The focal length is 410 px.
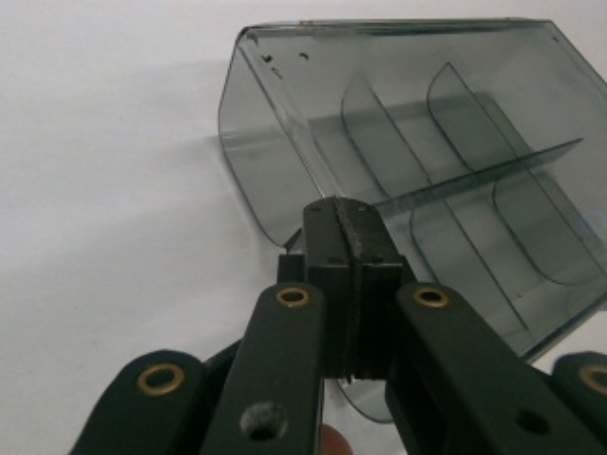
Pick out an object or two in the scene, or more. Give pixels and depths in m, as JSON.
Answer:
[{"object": "box wall", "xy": [258, 190], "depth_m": 0.146}]

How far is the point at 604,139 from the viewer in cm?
20.7

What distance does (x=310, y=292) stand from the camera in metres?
0.075

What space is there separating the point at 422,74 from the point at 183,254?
0.142 meters

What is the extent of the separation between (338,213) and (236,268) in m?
0.057

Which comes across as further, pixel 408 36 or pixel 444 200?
pixel 444 200

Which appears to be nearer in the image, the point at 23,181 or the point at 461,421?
the point at 461,421

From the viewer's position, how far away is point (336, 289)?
0.264ft

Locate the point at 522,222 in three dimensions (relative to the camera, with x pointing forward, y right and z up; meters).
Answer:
(0.206, 0.109, 0.002)

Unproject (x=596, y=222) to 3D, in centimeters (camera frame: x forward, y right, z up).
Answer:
(21.9, 15.5, 0.3)

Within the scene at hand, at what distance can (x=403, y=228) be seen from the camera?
17.2 cm

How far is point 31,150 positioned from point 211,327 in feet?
0.276

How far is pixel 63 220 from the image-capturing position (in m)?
0.128

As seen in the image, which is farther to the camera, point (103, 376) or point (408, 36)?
point (408, 36)

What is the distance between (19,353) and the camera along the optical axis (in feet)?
0.352

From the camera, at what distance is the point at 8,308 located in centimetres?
11.1

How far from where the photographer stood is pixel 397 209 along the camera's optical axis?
0.174 m

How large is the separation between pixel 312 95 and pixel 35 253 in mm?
116
